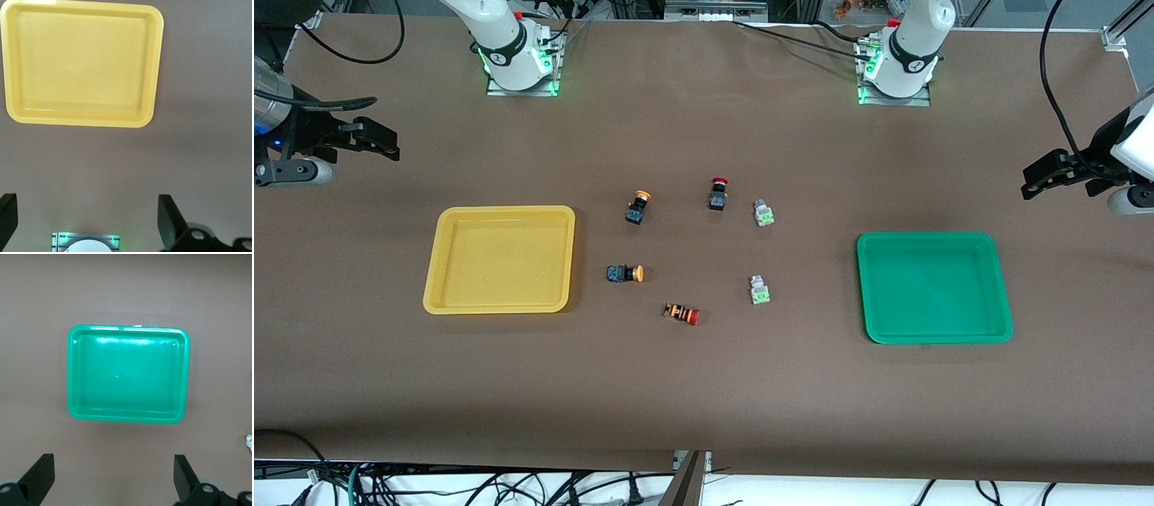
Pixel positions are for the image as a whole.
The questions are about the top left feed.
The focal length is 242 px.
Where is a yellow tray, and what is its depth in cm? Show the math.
Position in the image: (79, 3)
Endpoints: (2, 59), (158, 68)
Apparent size = sqrt((158 - 2)**2 + (68 - 59)**2) = 156 px
Actual size ~ 33.2 cm
Distance from the camera = focal length * actual size / apparent size = 242 * 33.2 / 156 = 51.5 cm
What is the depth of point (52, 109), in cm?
56.8
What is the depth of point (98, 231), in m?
0.68
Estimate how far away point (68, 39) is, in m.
0.52
